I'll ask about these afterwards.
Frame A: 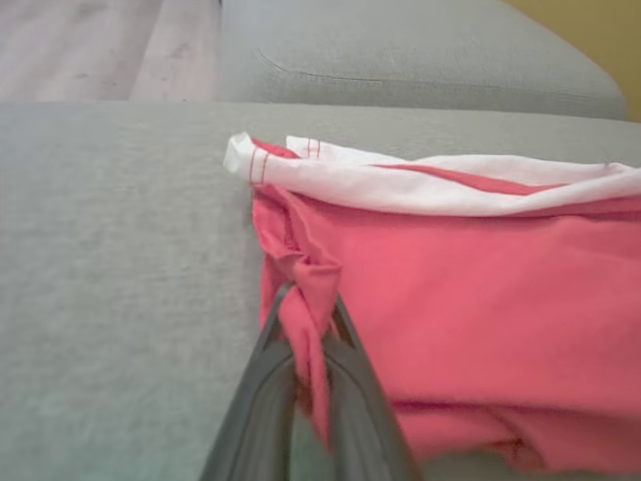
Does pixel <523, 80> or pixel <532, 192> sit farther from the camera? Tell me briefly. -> Pixel <523, 80> sits farther back.
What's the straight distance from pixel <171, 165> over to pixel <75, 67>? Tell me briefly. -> That's roughly 1.216 meters.
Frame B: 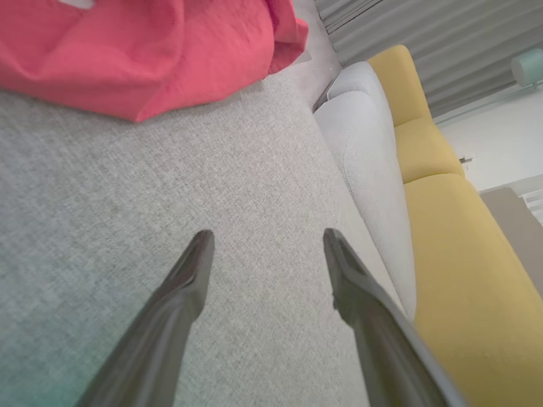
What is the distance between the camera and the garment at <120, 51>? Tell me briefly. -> Depth: 0.103 meters.
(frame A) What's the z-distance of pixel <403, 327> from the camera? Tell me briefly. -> It's about 0.118 meters away.
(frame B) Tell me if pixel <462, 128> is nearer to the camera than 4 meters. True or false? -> true
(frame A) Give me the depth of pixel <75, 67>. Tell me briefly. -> Estimated at 1.088 meters.
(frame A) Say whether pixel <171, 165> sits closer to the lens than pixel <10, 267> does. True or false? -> false
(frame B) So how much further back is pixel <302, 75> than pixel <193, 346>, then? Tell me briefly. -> Looks like 1.660 meters.
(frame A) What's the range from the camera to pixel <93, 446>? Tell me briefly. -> I'd say 0.090 meters.
